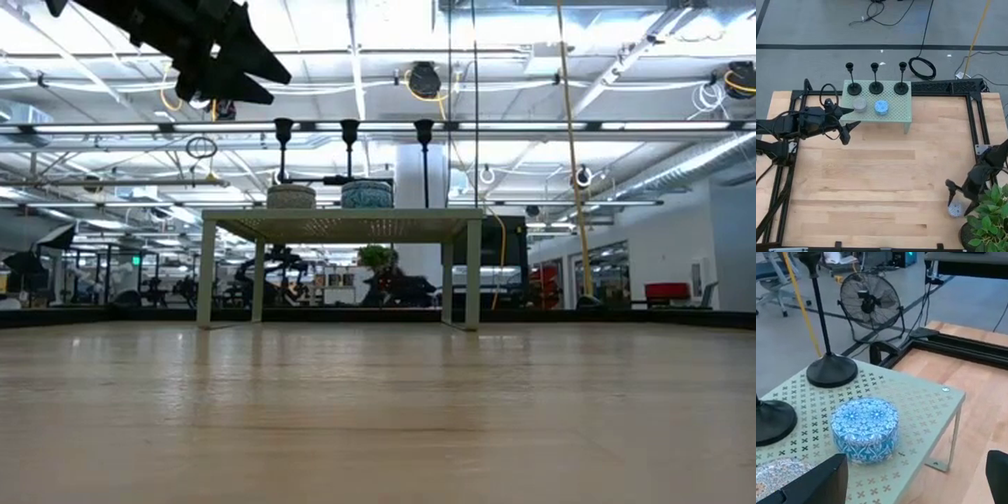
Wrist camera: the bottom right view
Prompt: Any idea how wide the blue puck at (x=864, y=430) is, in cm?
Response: around 5.8 centimeters

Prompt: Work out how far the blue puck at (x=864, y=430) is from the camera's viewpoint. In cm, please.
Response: around 24.5 centimeters

